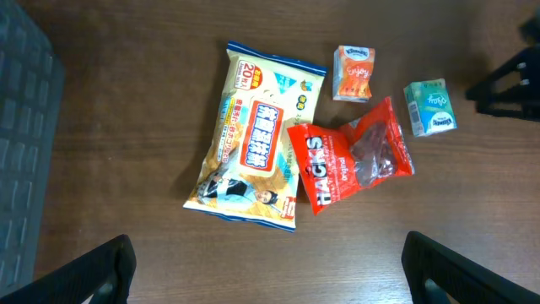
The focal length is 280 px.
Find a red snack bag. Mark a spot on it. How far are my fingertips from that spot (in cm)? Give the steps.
Where the fingertips would meet: at (267, 249), depth ~ 9.5 cm
Red snack bag: at (351, 156), depth ~ 34.7 cm
Ahead = object depth - fingertip depth = 34.7 - 9.5 = 25.2 cm
Right of the fingertips ~ 10.3 cm
Down from the fingertips ~ -2.9 cm
Straight-line distance = sqrt(ahead**2 + right**2 + down**2) = sqrt(25.2**2 + 10.3**2 + (-2.9)**2) = 27.4 cm
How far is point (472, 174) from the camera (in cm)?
40.7
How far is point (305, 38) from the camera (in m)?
0.404
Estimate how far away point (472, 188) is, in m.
0.403
